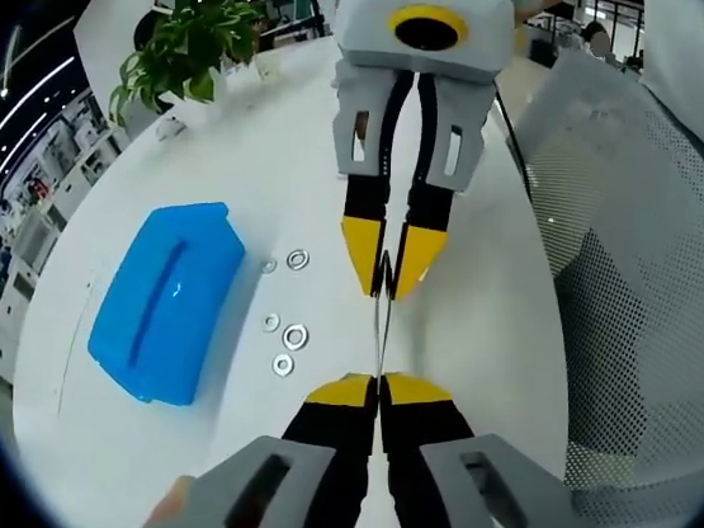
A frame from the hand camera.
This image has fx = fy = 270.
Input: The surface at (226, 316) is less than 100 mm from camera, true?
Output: no
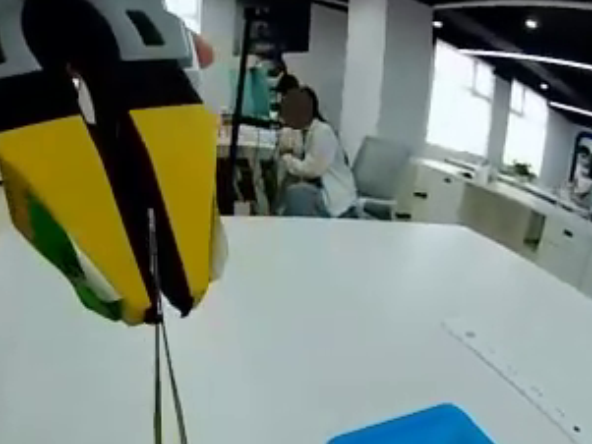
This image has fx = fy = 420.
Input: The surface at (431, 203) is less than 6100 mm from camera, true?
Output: yes
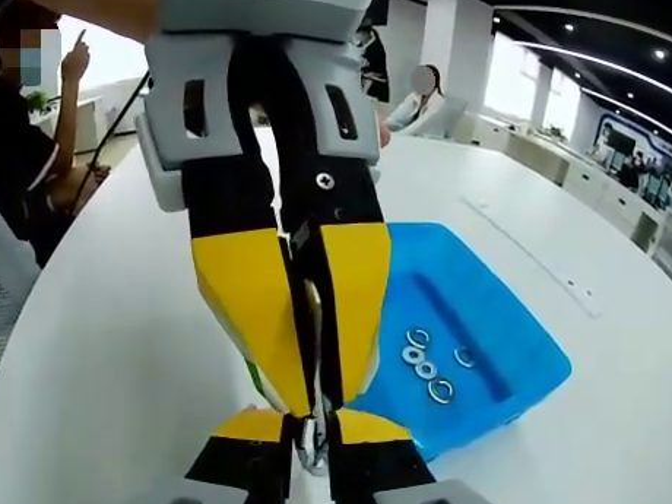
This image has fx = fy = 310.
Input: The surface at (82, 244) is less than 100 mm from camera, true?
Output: no
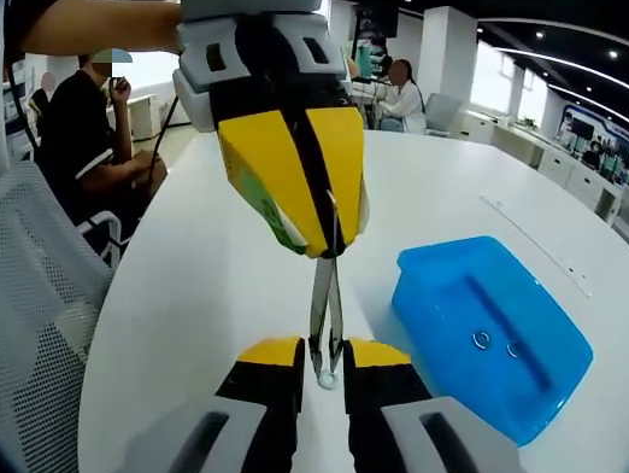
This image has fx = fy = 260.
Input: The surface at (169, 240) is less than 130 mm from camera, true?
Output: no
